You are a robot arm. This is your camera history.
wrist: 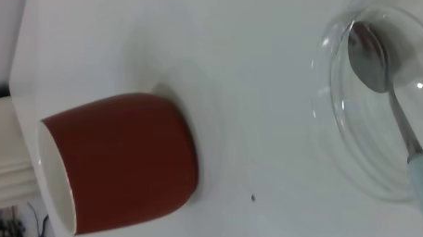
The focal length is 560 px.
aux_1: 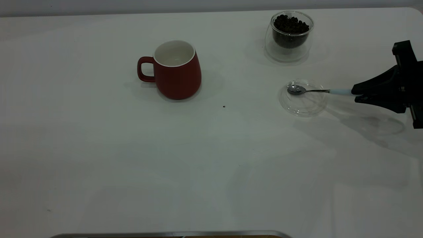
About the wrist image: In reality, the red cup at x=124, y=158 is 0.111 m wide.
